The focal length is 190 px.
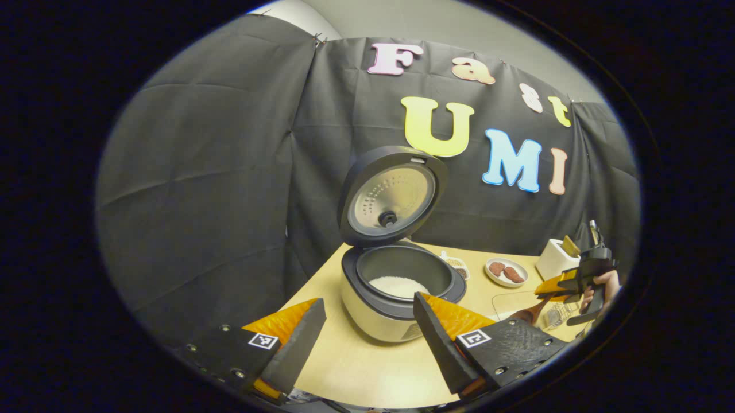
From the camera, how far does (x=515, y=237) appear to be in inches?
30.04

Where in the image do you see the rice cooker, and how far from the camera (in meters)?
(396, 298), 0.283 meters

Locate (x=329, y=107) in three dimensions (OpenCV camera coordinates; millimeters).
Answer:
(-198, -618, 780)

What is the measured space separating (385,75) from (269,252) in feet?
3.934

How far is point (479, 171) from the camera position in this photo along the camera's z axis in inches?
29.07

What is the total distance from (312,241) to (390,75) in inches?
45.19

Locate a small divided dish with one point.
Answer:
(457, 266)

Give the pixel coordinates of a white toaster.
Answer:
(556, 258)

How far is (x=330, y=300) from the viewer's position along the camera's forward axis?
44.7 centimetres

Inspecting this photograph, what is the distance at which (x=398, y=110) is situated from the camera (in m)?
0.754

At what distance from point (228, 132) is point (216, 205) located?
1.081ft

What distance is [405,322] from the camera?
0.250 meters

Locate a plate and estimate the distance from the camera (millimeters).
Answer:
(506,272), 568 millimeters

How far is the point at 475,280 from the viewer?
56.6cm

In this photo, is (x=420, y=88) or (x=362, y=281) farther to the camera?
(x=420, y=88)

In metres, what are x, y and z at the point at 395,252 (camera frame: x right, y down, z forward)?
(0.074, 0.119, 0.484)

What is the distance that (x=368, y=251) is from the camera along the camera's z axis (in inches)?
17.35

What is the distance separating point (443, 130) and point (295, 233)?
3.280ft

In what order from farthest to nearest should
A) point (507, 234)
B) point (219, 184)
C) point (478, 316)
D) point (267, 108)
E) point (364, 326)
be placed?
point (507, 234) > point (267, 108) > point (219, 184) > point (364, 326) > point (478, 316)

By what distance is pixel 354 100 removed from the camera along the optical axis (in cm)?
76.7

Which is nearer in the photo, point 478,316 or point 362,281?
point 478,316
